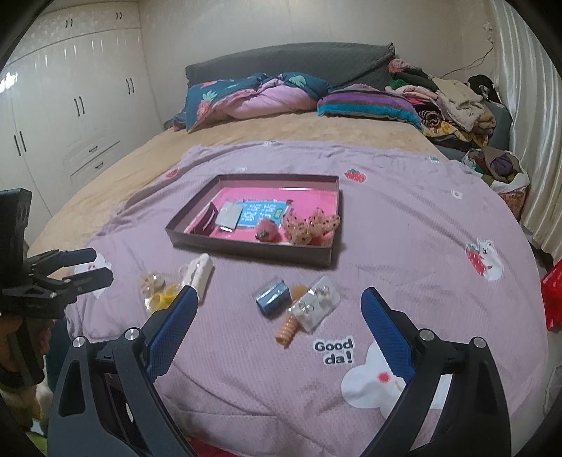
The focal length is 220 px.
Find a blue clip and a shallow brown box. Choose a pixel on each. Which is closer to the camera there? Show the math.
Blue clip: pixel (272, 299), depth ≈ 25.3 cm
Shallow brown box: pixel (246, 248), depth ≈ 32.8 cm
Compare the depths: 25.3 < 32.8
Closer to the camera: blue clip
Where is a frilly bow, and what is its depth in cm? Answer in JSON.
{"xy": [311, 225], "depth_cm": 33.1}
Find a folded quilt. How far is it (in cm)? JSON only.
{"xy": [253, 98], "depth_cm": 119.7}
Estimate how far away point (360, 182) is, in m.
0.475
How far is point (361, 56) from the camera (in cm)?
138.4
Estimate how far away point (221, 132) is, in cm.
109.7
